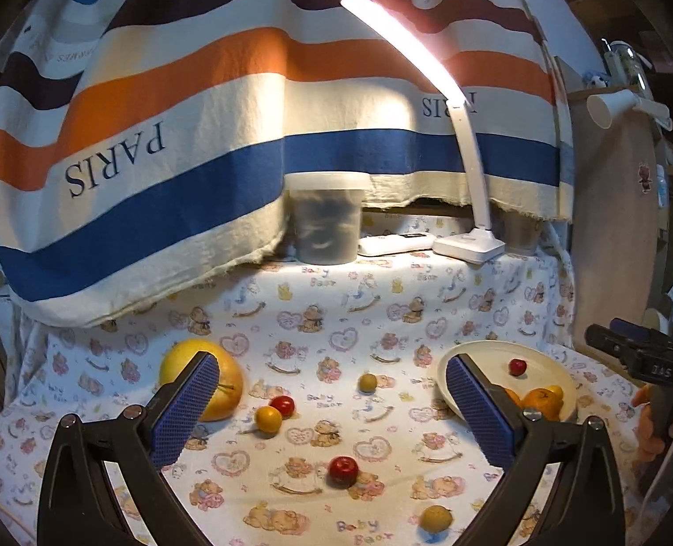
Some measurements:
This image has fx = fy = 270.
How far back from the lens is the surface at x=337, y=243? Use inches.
approx. 12.4 inches
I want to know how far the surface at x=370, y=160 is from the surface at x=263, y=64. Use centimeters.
approx. 19.1 centimeters
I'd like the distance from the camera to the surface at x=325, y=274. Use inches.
approx. 11.9 inches
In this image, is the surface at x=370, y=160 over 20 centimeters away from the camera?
yes
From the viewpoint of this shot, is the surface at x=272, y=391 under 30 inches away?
yes
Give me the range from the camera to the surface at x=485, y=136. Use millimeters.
approx. 319 millimeters
